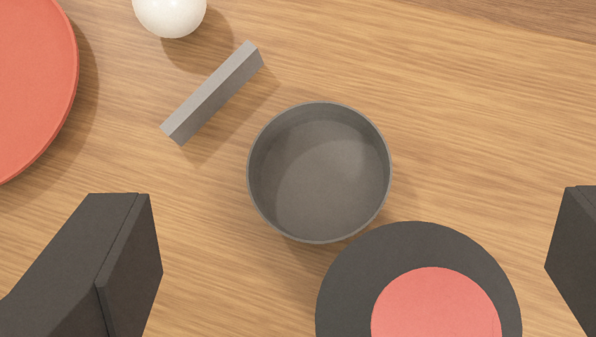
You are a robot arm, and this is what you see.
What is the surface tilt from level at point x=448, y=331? 0 degrees
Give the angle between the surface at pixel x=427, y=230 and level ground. 57 degrees
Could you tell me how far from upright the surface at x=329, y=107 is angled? 4 degrees
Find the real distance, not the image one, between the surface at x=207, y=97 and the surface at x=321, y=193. 8.3 cm
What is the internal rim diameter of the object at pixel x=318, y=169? 7.2 cm
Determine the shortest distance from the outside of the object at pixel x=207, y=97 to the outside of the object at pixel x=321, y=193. 3.9 cm
